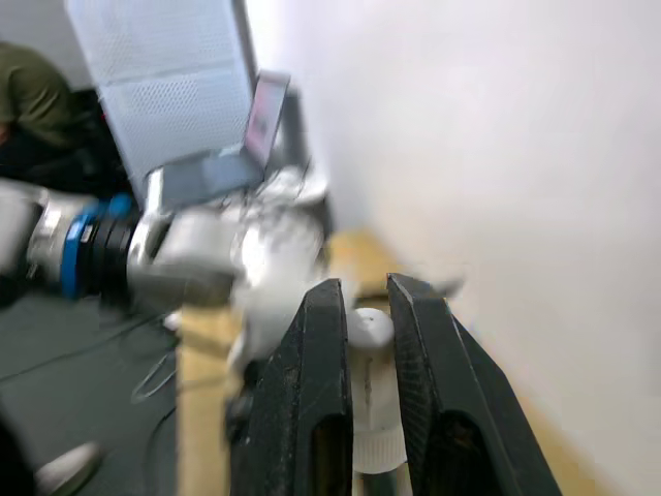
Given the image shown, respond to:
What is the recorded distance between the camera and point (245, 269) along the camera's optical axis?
0.23 m

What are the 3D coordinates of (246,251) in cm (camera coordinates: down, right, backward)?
(0.3, -5.0, -23.4)

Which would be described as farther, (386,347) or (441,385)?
(386,347)

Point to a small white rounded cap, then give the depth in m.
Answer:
[368, 328], 0.090 m

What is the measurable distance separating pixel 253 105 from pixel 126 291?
2.564ft

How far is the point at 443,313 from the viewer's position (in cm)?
7.9

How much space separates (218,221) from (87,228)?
0.08 metres

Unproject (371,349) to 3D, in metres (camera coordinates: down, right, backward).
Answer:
(0.023, 0.009, -0.089)

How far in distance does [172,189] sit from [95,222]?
0.73 m

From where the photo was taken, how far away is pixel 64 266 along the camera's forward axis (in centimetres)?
24.1

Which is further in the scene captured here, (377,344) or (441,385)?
(377,344)

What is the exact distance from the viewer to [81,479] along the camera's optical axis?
36.51 inches

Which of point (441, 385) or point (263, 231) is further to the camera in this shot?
point (263, 231)

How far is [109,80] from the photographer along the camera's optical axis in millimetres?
1070

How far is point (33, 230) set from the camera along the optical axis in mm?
244

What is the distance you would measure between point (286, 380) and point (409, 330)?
0.088ft

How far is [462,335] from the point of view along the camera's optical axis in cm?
7.3

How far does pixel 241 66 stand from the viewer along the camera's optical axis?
113.3 centimetres
